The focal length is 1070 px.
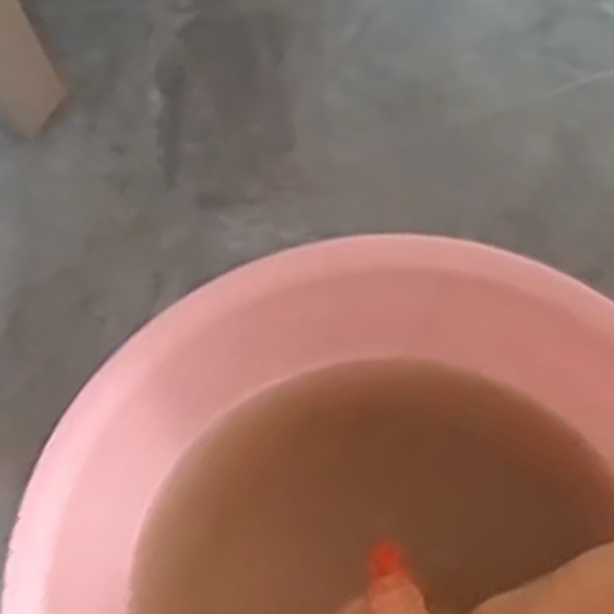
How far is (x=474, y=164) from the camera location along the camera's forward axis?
730 mm

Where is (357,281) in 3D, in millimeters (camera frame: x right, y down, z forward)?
(27, -13, 577)

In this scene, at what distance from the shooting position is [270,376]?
1.937ft

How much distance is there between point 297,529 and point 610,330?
0.675ft

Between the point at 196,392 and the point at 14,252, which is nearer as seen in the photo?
the point at 196,392

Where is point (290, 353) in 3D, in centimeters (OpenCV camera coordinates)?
(-0.9, 2.5, 58.9)

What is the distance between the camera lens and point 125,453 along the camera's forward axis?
0.566m

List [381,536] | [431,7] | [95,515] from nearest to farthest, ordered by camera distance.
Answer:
1. [95,515]
2. [381,536]
3. [431,7]

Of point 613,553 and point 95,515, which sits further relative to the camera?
point 95,515

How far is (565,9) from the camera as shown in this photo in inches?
30.84

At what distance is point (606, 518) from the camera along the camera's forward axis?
2.012ft

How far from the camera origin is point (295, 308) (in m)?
0.581

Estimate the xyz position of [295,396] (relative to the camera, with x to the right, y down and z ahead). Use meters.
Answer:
(-0.006, 0.049, 0.595)

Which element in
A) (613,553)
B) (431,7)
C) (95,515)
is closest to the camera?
(613,553)

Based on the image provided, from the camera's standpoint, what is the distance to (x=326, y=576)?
60.4cm

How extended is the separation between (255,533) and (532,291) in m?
0.202

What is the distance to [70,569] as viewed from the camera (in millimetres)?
543

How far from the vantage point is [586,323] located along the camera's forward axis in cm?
55.3

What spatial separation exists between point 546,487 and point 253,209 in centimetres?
27.1

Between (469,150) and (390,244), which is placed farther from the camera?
(469,150)

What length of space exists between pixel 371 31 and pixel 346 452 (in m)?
0.322

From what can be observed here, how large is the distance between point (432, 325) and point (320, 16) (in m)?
0.290

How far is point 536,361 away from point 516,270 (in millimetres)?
55
